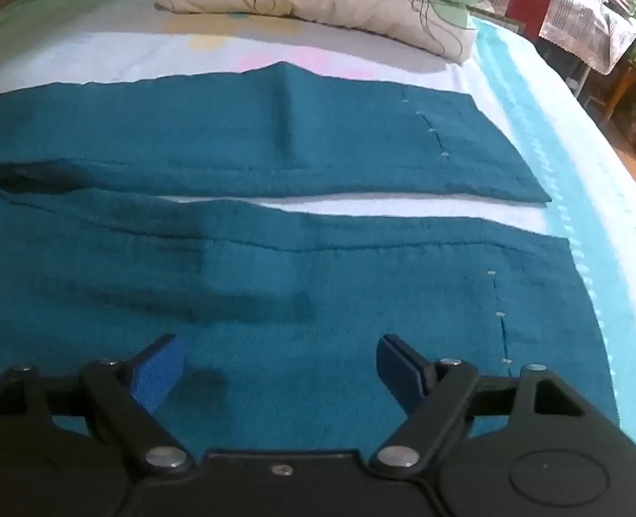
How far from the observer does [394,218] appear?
323mm

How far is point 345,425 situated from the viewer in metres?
0.212

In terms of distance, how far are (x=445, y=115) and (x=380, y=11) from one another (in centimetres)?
24.7

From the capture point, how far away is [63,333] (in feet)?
0.707

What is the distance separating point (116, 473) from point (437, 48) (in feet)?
2.296

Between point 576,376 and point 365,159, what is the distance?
0.271m

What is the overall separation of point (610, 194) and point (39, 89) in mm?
770

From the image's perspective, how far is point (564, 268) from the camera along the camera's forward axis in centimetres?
32.4

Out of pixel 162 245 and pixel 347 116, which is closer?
pixel 162 245

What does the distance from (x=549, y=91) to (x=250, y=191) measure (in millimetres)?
666

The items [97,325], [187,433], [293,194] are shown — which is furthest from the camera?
[293,194]

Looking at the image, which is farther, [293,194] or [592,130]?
[592,130]

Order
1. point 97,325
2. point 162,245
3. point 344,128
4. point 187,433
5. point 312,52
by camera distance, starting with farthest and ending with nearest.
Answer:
point 312,52 → point 344,128 → point 162,245 → point 97,325 → point 187,433

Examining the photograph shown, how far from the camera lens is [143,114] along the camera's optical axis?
374mm

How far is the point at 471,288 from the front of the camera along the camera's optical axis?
0.290 metres

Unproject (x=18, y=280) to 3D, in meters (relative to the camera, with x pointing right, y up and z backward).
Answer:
(-0.218, -0.016, -0.229)

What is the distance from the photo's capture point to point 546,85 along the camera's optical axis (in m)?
0.654

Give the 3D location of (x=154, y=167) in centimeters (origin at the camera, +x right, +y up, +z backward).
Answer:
(-13.9, 7.8, -31.4)

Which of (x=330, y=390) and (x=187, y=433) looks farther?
(x=330, y=390)

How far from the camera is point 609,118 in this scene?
1.323m

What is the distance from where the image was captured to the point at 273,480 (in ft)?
0.175

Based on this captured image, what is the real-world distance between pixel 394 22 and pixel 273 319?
554 millimetres

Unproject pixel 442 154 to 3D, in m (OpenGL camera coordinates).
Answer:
(0.134, 0.110, -0.399)
